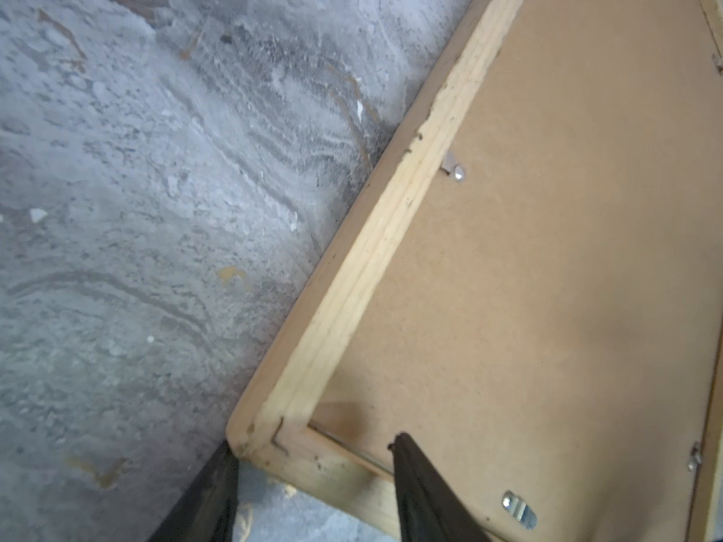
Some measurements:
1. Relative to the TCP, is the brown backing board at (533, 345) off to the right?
Yep
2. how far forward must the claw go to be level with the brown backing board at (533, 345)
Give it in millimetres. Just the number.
53
